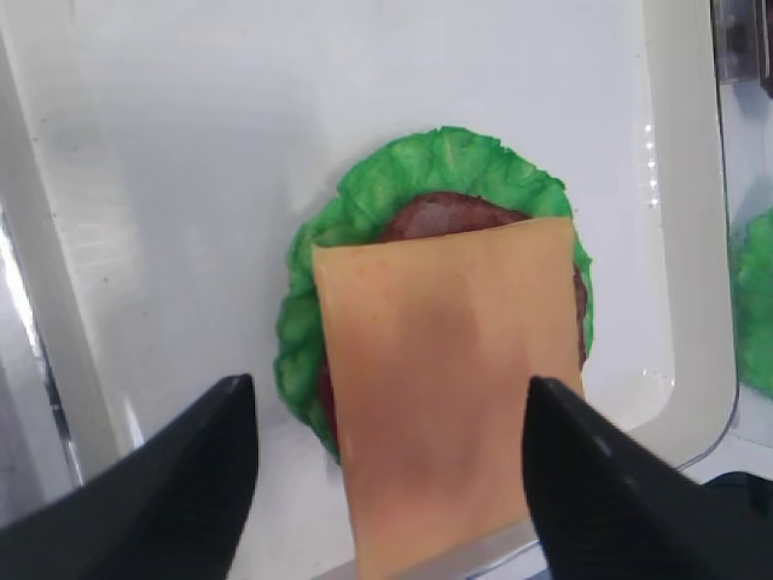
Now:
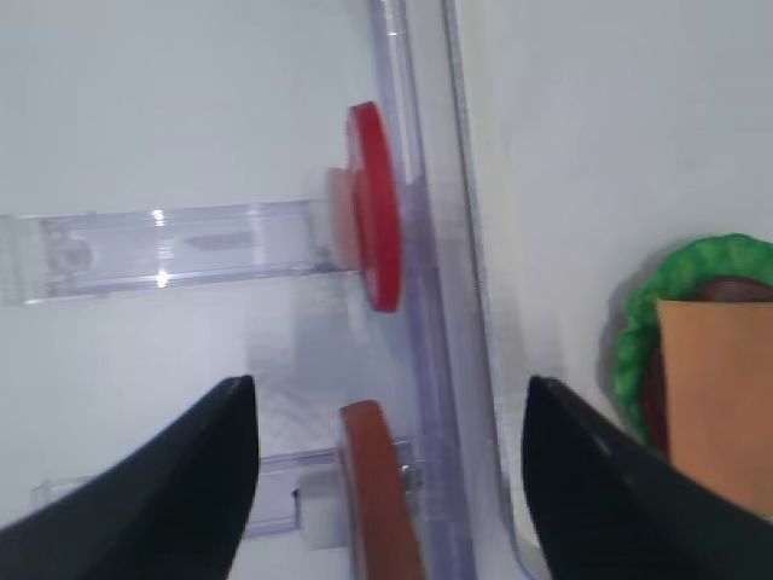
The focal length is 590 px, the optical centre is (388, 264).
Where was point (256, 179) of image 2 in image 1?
out of view
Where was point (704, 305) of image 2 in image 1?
[387, 248]
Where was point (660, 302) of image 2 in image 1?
[316, 253]
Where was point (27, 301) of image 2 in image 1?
out of view
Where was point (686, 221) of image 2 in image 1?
[388, 113]
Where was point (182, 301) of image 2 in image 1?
out of view
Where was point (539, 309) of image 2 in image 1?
[162, 272]
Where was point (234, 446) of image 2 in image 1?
on the gripper
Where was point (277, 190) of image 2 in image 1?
out of view
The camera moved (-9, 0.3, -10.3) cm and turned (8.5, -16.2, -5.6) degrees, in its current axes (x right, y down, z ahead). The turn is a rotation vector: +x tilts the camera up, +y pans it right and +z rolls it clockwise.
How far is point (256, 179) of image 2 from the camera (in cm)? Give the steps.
Same point in image 1: out of view, so can't triangulate
Estimated depth ≈ 26.8 cm
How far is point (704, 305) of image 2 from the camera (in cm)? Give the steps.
Same point in image 1: (387, 248)
Lens distortion: small
Corrected for the turn = (387, 248) rotated by (-8.5, 16.2, 5.6) degrees = (556, 346)
Shift in x = 556 - 704 = -148 px
Pixels from centre = 556 - 388 = 168 px
Depth = (focal length · move right - pixels from centre · move ahead) / shift = (590 · (-9) - 168 · (-10.3)) / (-148) = (-5310 - (-1730.4)) / (-148) = -3579.6 / (-148) = 24.2 cm
